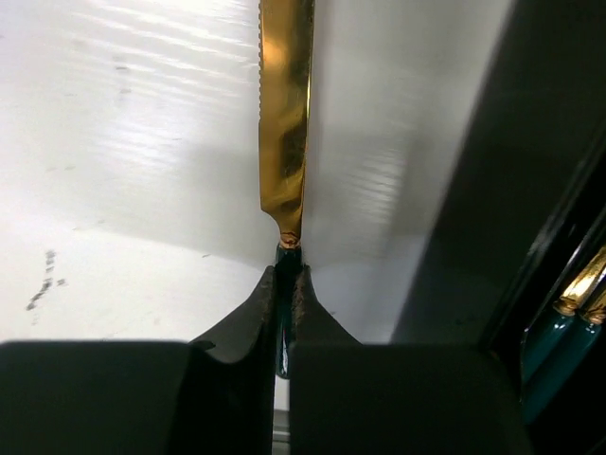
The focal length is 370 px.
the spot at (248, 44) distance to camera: 10.8 cm
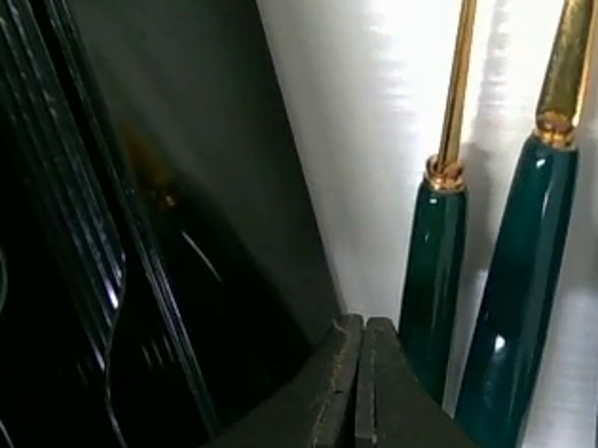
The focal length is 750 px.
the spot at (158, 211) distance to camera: 13.7 cm
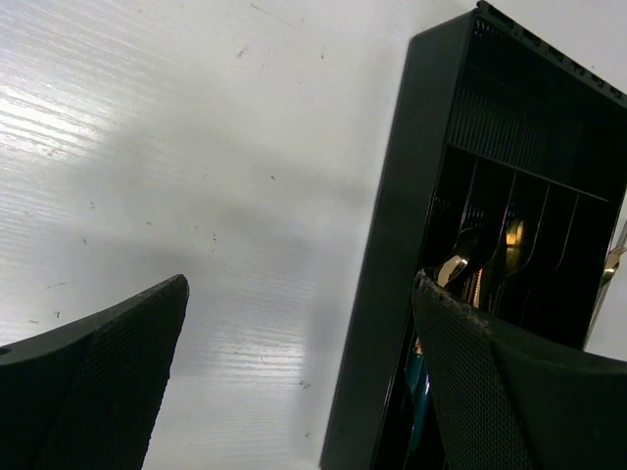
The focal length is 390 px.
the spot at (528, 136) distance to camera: 32.0 cm
